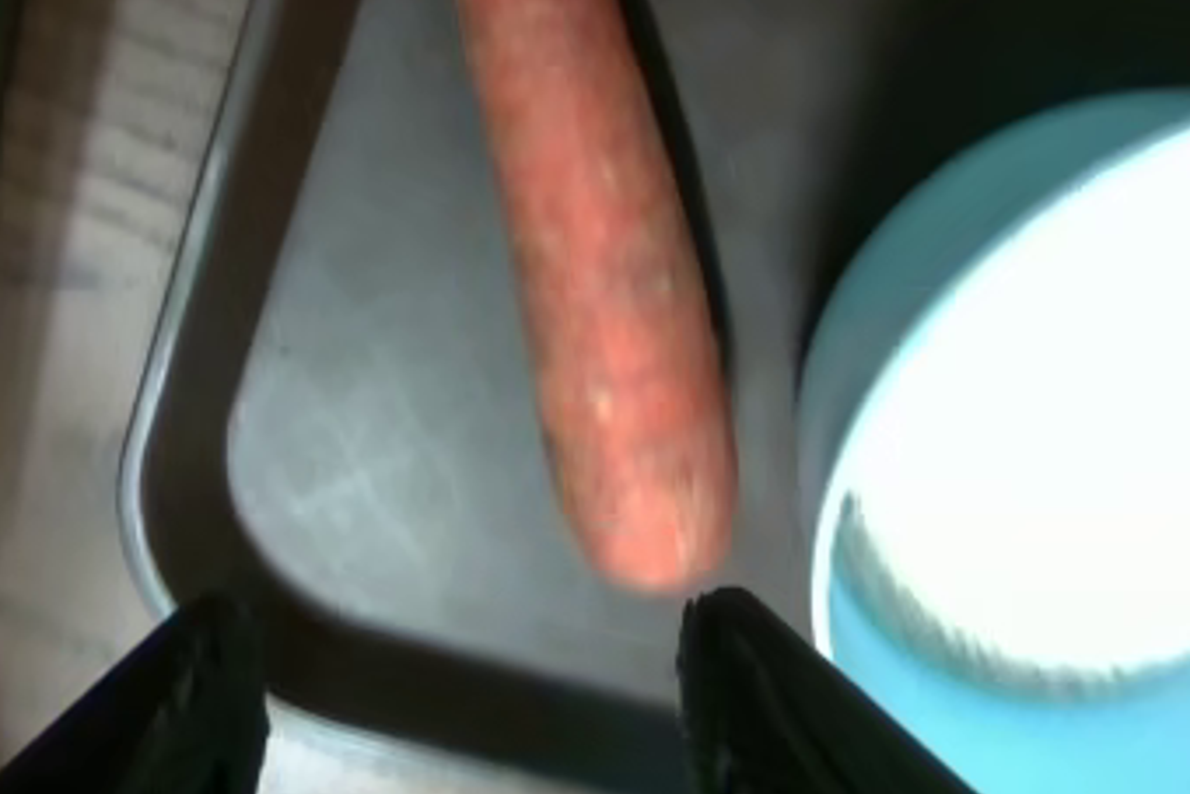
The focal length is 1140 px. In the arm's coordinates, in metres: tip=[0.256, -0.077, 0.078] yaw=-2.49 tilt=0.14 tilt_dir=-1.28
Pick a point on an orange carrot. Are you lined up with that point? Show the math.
Orange carrot: pixel (586, 190)
Where the gripper would land: (429, 284)
Offset right in the image ≈ 0.020 m
Offset up in the image ≈ 0.023 m
Image right, in the arm's axes = (cos(yaw), sin(yaw)) = (cos(-2.49), sin(-2.49)) = (-0.795, -0.606)
Image up, in the arm's axes = (-sin(yaw), cos(yaw)) = (0.606, -0.795)
Move = offset right × image right + offset up × image up = 0.020 × (-0.795, -0.606) + 0.023 × (0.606, -0.795) = (-0.002, -0.030) m
New position = tip + move = (0.256, -0.077) + (-0.002, -0.030) = (0.254, -0.107) m
Distance to move = √((-0.002)² + (-0.030)²) = 0.030 m
Lined up (within 0.02 m)? 0.030 ≥ 0.02, so no
